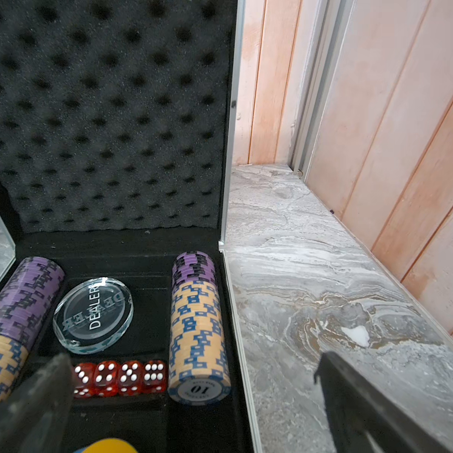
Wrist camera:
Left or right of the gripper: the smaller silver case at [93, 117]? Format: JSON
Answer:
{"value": "left"}
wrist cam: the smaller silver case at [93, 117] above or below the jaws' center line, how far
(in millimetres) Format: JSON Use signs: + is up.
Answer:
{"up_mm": 69}
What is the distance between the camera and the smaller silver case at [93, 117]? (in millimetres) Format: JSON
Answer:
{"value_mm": 194}
